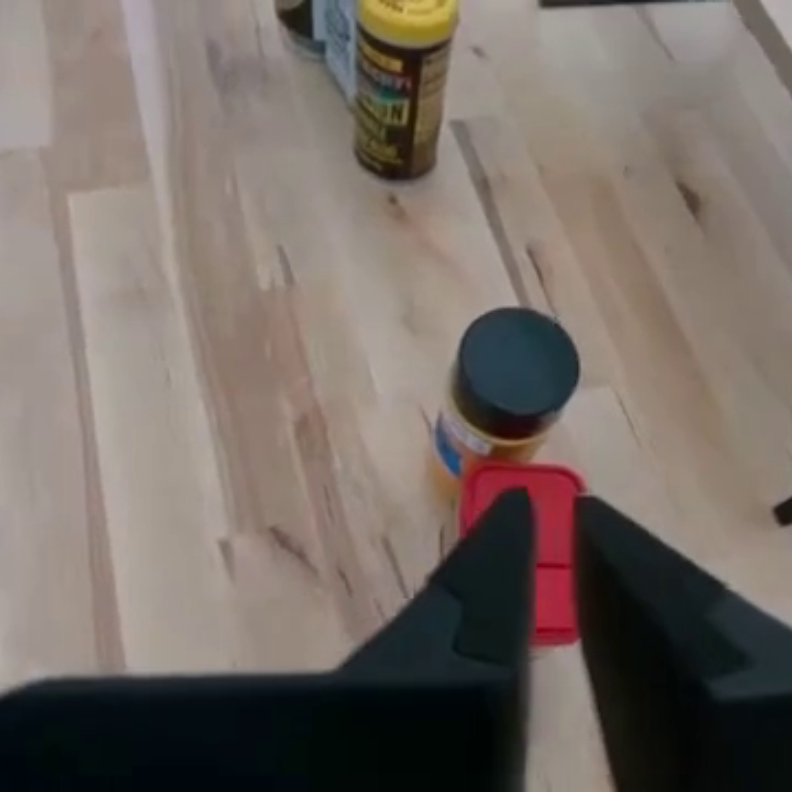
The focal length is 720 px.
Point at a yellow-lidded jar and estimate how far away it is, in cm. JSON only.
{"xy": [399, 45], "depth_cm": 33.5}
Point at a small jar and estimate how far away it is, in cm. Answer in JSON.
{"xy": [515, 372], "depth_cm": 25.4}
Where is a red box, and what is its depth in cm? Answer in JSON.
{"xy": [555, 485], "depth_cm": 27.0}
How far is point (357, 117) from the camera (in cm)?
39.4
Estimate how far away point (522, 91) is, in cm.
47.0
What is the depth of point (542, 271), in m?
0.412
